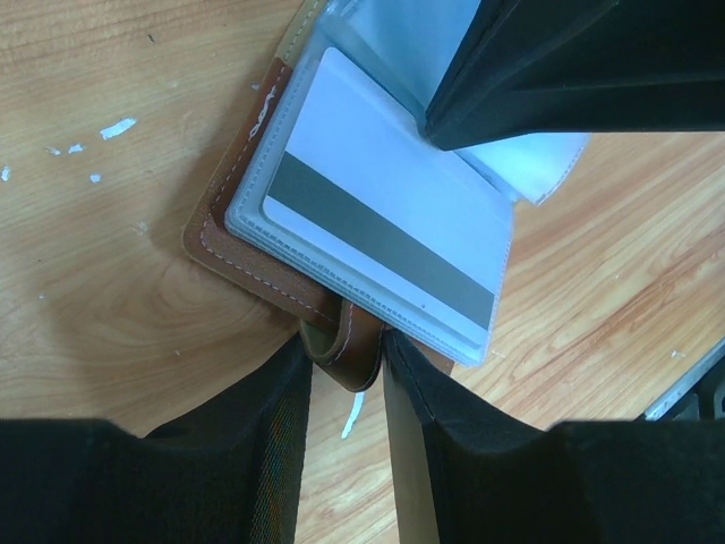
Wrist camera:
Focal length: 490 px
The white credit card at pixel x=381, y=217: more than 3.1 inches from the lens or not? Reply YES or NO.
YES.

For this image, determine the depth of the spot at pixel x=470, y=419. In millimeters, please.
Approximately 81 millimeters.

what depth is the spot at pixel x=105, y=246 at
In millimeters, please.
Approximately 120 millimeters.

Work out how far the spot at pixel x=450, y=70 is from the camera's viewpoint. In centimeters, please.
Approximately 12.8 centimeters.

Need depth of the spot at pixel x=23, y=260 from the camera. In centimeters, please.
Approximately 11.1 centimeters.

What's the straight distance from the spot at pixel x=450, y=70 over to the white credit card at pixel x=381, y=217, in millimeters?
Approximately 42 millimeters.

